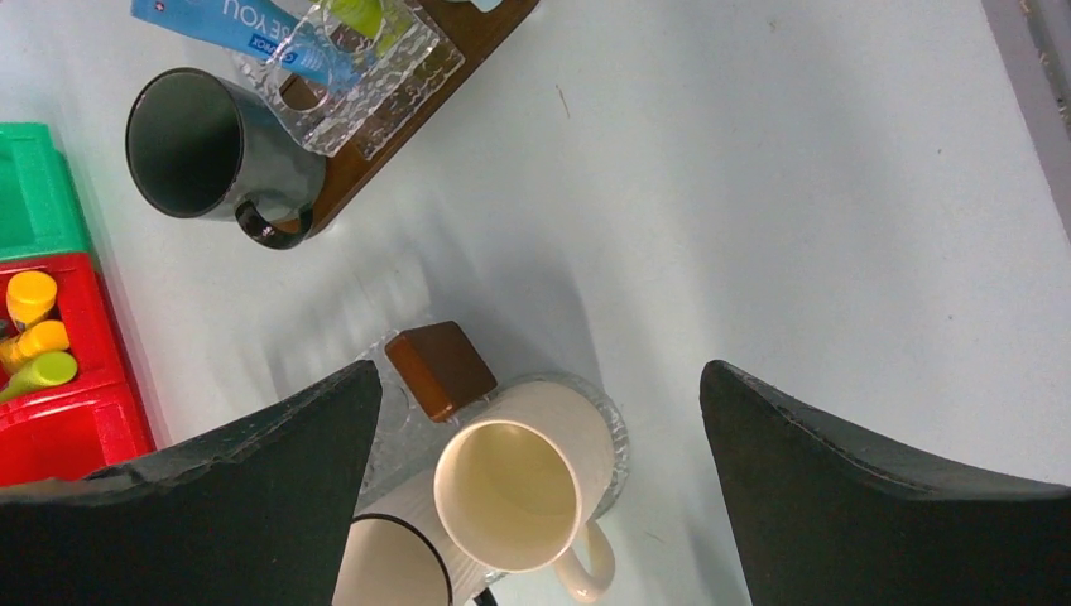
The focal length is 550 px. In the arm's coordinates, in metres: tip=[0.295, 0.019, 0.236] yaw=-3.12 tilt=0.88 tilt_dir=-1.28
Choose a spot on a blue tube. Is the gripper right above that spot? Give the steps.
Blue tube: at (246, 25)
Where the gripper would land: (644, 313)
Error right in the image ≈ -0.199 m
Error up in the image ≈ 0.161 m
Image right, in the arm's axes = (cos(yaw), sin(yaw)) = (cos(-3.12), sin(-3.12)) = (-1.000, -0.022)
Image up, in the arm's axes = (-sin(yaw), cos(yaw)) = (0.022, -1.000)
Move = error right × image right + error up × image up = -0.199 × (-1.000, -0.022) + 0.161 × (0.022, -1.000) = (0.203, -0.157) m
Target = tip + move = (0.295, 0.019) + (0.203, -0.157) = (0.498, -0.138) m
Length of the move = √(0.203² + (-0.157)²) = 0.257 m
Lined up (within 0.02 m)? 0.257 ≥ 0.02, so no
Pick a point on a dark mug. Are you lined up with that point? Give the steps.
Dark mug: at (191, 148)
Where the gripper would land: (644, 313)
Error right in the image ≈ -0.297 m
Error up in the image ≈ 0.112 m
Image right, in the arm's axes = (cos(yaw), sin(yaw)) = (cos(-3.12), sin(-3.12)) = (-1.000, -0.022)
Image up, in the arm's axes = (-sin(yaw), cos(yaw)) = (0.022, -1.000)
Move = error right × image right + error up × image up = -0.297 × (-1.000, -0.022) + 0.112 × (0.022, -1.000) = (0.299, -0.105) m
Target = tip + move = (0.295, 0.019) + (0.299, -0.105) = (0.594, -0.086) m
Length of the move = √(0.299² + (-0.105)²) = 0.317 m
Lined up (within 0.02 m)? 0.317 ≥ 0.02, so no
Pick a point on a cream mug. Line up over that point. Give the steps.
Cream mug: at (526, 461)
Where the gripper would land: (644, 313)
Error right in the image ≈ -0.083 m
Error up in the image ≈ -0.109 m
Image right, in the arm's axes = (cos(yaw), sin(yaw)) = (cos(-3.12), sin(-3.12)) = (-1.000, -0.022)
Image up, in the arm's axes = (-sin(yaw), cos(yaw)) = (0.022, -1.000)
Move = error right × image right + error up × image up = -0.083 × (-1.000, -0.022) + (-0.109) × (0.022, -1.000) = (0.081, 0.111) m
Target = tip + move = (0.295, 0.019) + (0.081, 0.111) = (0.376, 0.130) m
Length of the move = √(0.081² + 0.111²) = 0.137 m
Lined up to begin with (within 0.02 m)? 0.137 ≥ 0.02, so no
